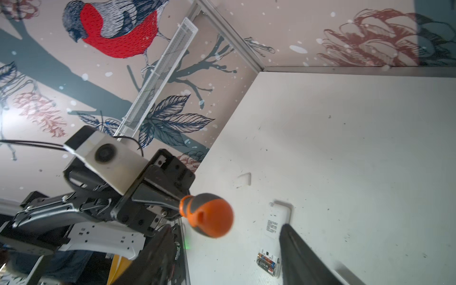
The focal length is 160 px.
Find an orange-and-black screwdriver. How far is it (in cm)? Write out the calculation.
Location: (209, 216)
Opposite edges: (196, 231), (215, 195)
Size in pixels = √((215 − 196)² + (231 − 195)²) = 41 px
Actual size ≈ 2.4 cm
Distance from the camera = focal length × actual size ÷ size in pixels = 160 × 2.4 ÷ 41 = 9.4 cm
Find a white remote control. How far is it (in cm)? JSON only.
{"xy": [273, 222], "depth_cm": 35.4}
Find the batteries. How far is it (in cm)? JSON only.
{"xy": [268, 262], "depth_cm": 33.0}
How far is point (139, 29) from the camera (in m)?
0.590
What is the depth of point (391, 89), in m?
0.309
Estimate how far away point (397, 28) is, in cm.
29.1
